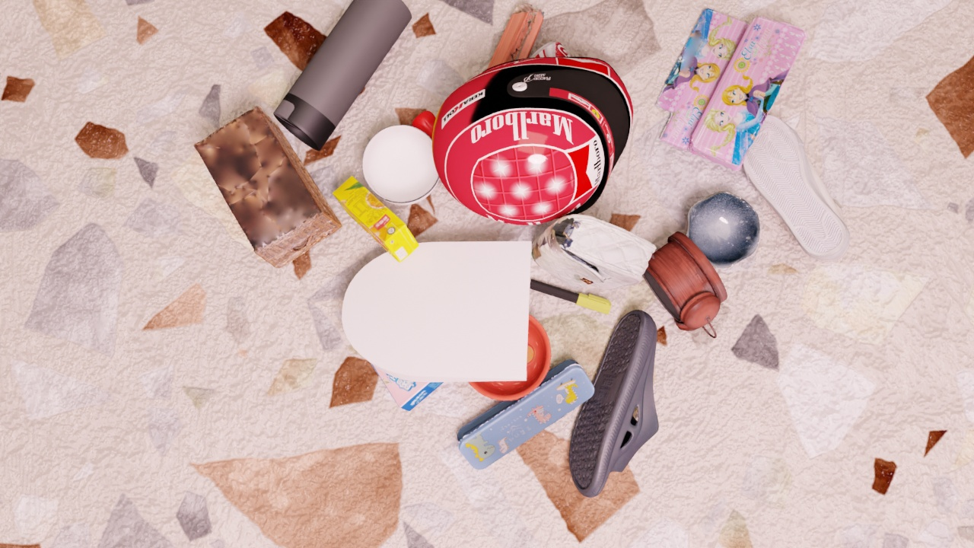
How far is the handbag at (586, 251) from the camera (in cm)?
94.4
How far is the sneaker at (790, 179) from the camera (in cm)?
102.9
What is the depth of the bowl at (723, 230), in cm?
102.3
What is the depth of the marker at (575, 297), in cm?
102.5
